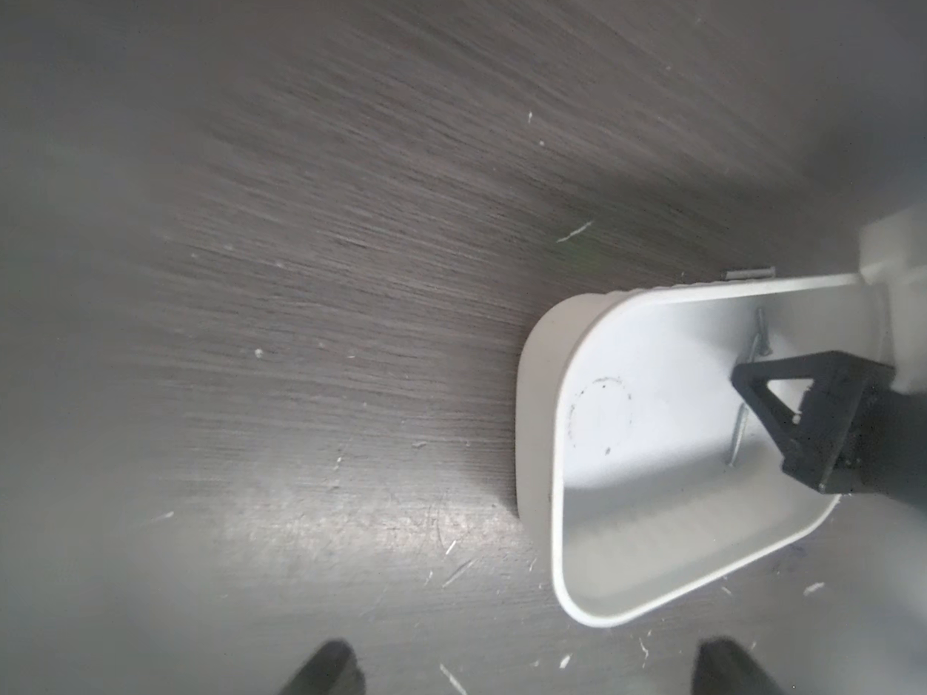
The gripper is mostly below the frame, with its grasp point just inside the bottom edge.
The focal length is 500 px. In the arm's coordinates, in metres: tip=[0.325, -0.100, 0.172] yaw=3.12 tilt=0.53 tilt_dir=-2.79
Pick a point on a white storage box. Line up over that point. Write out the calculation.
White storage box: pixel (641, 516)
Spot straight below the gripper: (345, 428)
Gap right in the picture: about 0.170 m
Gap up in the picture: about -0.079 m
Picture right, in the arm's axes = (cos(yaw), sin(yaw)) = (cos(3.12), sin(3.12)) = (-1.000, 0.022)
Picture up, in the arm's axes = (-sin(yaw), cos(yaw)) = (-0.022, -1.000)
Move = gap right * picture right + gap up * picture up = 0.170 * (-1.000, 0.022) + (-0.079) * (-0.022, -1.000) = (-0.168, 0.083) m
New position = tip + move = (0.325, -0.100) + (-0.168, 0.083) = (0.157, -0.017) m
Length of the move = sqrt((-0.168)^2 + 0.083^2) = 0.187 m
Already lined up (within 0.02 m)? 0.187 >= 0.02, so no
